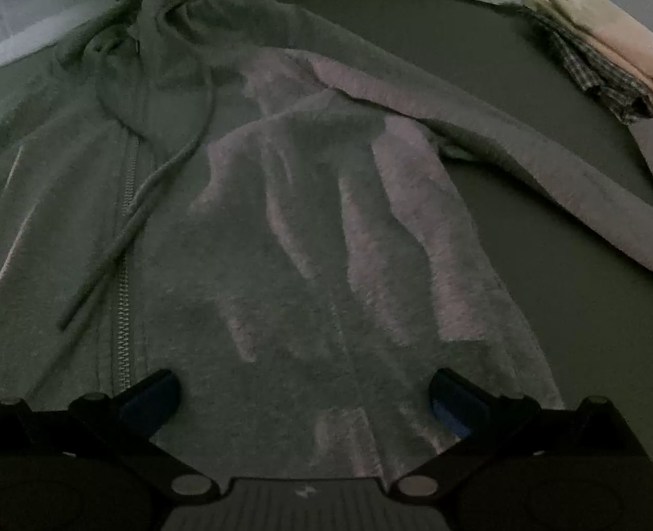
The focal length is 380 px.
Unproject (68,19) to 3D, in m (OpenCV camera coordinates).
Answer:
(-0.258, -0.256, 0.263)

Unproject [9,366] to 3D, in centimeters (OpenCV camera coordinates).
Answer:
(-12.2, 3.8, 10.7)

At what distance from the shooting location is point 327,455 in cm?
10.5

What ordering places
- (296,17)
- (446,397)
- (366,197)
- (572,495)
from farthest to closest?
(296,17)
(366,197)
(446,397)
(572,495)

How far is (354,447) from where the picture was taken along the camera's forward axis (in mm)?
107

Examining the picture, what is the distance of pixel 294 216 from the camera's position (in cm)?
15.3

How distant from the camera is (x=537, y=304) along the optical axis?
141 mm

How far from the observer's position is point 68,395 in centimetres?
10.8

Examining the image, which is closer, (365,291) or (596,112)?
(365,291)

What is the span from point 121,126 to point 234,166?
0.082 metres

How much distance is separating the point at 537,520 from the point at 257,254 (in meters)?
0.124

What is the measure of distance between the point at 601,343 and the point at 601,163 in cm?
14.1

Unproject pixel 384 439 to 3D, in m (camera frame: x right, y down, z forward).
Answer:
(0.018, 0.053, 0.109)

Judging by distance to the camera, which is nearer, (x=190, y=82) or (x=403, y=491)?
(x=403, y=491)

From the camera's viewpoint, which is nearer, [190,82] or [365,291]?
[365,291]

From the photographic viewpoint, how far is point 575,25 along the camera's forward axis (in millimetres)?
297

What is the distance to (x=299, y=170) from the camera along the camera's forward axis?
16.6 cm

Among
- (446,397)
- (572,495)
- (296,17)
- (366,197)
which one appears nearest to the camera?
(572,495)

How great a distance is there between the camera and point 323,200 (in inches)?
6.28

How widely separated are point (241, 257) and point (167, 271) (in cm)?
2.9

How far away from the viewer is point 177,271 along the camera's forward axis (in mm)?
137

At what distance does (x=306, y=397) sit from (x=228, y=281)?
0.165 ft

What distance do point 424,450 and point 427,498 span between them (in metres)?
0.060
